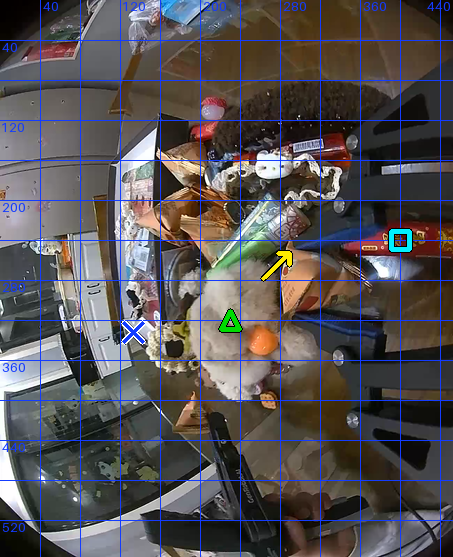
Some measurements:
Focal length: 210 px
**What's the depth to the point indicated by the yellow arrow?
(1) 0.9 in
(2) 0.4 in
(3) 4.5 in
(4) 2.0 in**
(3)

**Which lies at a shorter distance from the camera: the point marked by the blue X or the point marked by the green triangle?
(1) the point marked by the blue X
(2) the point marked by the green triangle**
(2)

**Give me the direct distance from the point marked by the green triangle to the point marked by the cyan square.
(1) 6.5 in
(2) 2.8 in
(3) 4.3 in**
(3)

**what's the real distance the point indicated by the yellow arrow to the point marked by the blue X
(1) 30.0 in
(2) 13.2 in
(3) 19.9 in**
(2)

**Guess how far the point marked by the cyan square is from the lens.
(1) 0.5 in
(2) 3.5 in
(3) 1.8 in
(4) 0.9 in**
(2)

